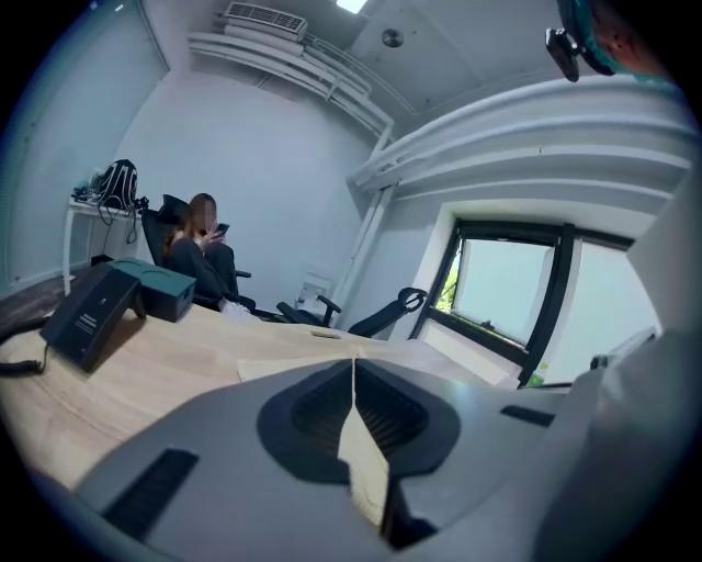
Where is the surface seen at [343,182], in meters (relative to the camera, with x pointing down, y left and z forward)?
(-1.190, 0.095, 1.853)

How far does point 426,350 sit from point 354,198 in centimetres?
186.7

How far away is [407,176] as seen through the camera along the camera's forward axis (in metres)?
1.301

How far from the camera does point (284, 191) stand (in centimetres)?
157.9

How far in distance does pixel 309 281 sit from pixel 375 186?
1339 millimetres

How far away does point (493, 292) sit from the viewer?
3.711ft

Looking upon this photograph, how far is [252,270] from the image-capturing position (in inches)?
63.23

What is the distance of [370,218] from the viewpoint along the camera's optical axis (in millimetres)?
1719

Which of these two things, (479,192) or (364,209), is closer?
(479,192)

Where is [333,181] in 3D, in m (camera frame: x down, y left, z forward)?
(-1.170, 0.210, 1.794)

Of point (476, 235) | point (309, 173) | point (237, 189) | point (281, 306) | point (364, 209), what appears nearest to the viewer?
point (281, 306)

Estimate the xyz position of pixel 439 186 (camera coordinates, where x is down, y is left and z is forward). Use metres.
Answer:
(-0.841, -0.787, 1.264)

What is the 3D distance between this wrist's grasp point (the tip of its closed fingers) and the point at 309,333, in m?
0.460

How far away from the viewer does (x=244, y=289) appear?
1598 mm

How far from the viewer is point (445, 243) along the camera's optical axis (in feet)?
4.282

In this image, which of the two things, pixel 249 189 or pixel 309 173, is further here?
pixel 309 173

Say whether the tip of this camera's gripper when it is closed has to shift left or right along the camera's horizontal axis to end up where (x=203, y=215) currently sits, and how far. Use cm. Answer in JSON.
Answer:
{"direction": "left", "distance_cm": 95.7}

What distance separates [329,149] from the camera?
5.467 feet

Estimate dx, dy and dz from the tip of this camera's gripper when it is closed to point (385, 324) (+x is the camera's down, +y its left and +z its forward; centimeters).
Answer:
(17.0, -16.1, 68.7)

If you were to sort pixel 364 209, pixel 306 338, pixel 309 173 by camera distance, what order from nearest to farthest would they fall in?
1. pixel 306 338
2. pixel 309 173
3. pixel 364 209

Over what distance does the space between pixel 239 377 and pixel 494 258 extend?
5.515 feet

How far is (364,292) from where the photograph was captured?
177.7 centimetres

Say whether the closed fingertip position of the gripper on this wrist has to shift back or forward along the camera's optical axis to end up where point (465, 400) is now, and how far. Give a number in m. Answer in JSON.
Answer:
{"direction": "back", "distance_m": 0.063}

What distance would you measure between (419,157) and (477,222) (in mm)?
716

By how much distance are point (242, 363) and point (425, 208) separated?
1.632 meters

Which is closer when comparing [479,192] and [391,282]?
[479,192]

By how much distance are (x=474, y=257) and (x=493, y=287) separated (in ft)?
1.026
